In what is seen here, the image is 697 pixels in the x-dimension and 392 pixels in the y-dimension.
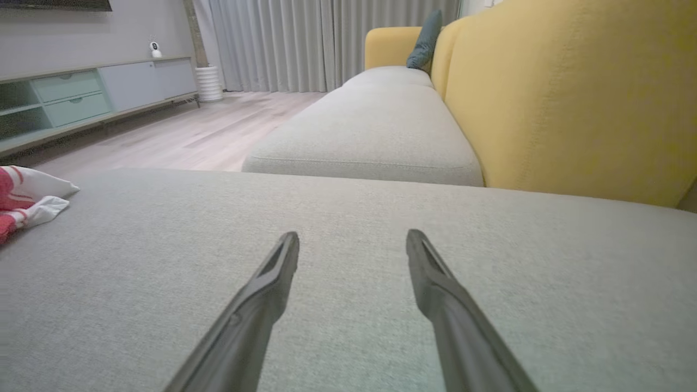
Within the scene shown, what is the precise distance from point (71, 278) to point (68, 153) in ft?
7.463

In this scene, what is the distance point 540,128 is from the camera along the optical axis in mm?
435

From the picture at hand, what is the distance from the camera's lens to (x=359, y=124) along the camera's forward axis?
26.89 inches

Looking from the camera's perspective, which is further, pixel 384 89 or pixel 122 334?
pixel 384 89

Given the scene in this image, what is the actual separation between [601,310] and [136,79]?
2.975 meters

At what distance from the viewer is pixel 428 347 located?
17.1 cm

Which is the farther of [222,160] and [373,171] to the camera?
[222,160]

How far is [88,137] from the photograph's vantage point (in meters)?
2.035

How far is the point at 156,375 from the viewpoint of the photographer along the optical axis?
16.2 cm

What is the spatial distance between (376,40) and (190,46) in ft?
7.153

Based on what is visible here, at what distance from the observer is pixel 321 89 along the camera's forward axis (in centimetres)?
357.9

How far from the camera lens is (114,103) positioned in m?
1.980

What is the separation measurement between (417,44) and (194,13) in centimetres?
240.0

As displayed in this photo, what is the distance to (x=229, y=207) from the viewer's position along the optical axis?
326 mm

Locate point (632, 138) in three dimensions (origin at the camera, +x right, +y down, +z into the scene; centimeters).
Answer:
(43.8, -12.3, 39.4)

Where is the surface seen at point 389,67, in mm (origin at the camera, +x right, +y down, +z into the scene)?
(342, -1280, 2270)

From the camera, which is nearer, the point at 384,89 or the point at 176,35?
the point at 384,89

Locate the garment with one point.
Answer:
(32, 198)
